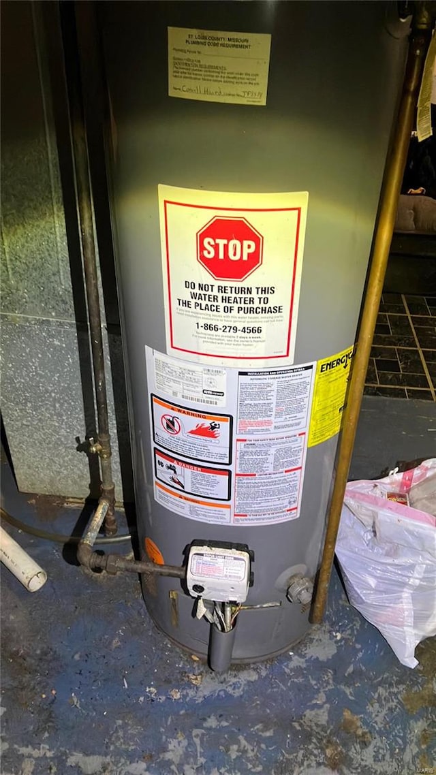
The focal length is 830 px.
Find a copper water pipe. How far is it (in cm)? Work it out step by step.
Position in the image: (375, 286)
Edges: (315, 621), (422, 2)
Apparent size = √((422 - 315)² + (621 - 2)²) = 628 px
Physical size ≈ 108.9 cm
Distance = focal length · physical size / apparent size = 830 · 108.9 / 628 = 143.9 cm
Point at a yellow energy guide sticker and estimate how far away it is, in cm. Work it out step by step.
Position in the image: (329, 396)
Edges: (318, 443), (342, 350)
Apparent size = √((342 - 318)² + (443 - 350)²) = 96 px
Physical size ≈ 18.0 cm
Distance = focal length · physical size / apparent size = 830 · 18.0 / 96 = 155.6 cm
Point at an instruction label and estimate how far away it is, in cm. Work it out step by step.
Position in the image: (232, 275)
Edges: (227, 193), (236, 365)
Apparent size = √((236 - 227)² + (365 - 193)²) = 172 px
Physical size ≈ 28.3 cm
Distance = focal length · physical size / apparent size = 830 · 28.3 / 172 = 136.6 cm
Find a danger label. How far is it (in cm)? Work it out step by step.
Position in the image: (191, 432)
Edges: (151, 415), (231, 449)
Apparent size = √((231 - 151)² + (449 - 415)²) = 87 px
Physical size ≈ 16.3 cm
Distance = focal length · physical size / apparent size = 830 · 16.3 / 87 = 155.5 cm
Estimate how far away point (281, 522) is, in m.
1.659
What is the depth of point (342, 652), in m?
1.940
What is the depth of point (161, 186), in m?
1.327
